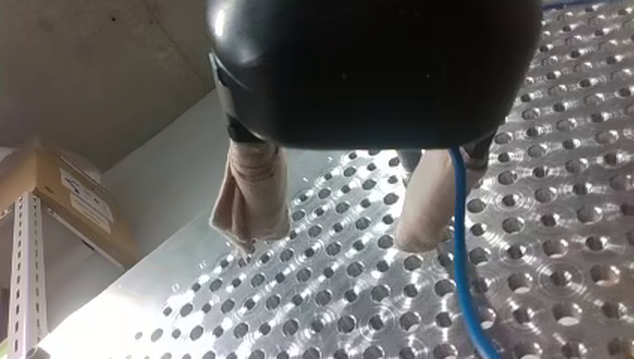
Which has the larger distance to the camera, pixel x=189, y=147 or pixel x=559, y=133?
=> pixel x=189, y=147
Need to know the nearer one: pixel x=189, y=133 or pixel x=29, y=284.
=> pixel x=29, y=284
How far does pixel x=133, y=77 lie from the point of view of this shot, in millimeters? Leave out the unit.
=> 2153
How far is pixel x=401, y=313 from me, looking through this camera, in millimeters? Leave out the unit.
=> 189
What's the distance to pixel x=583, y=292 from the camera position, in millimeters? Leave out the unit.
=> 161
